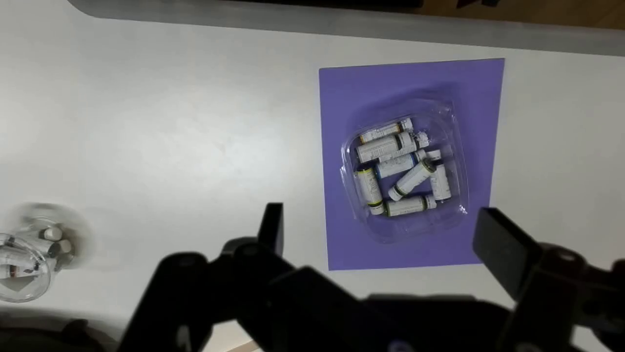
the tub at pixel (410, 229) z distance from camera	58 cm
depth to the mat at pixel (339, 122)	53 cm
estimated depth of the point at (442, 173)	53 cm
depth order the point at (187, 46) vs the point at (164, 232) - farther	the point at (164, 232)
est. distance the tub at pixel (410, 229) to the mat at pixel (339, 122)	21 cm
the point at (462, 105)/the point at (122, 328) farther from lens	the point at (122, 328)
